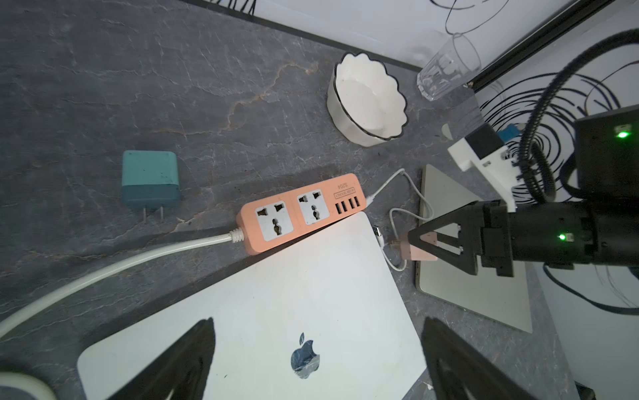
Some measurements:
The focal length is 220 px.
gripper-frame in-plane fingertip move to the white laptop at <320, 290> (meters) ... right: 0.004 and down: 0.112
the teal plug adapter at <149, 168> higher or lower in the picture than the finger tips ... higher
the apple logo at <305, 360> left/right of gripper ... left
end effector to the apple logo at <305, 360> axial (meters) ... 0.074
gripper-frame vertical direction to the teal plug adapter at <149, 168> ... up
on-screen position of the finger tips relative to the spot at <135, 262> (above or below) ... below
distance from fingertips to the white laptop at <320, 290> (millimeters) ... 166
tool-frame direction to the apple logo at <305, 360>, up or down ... down
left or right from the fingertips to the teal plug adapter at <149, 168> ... left
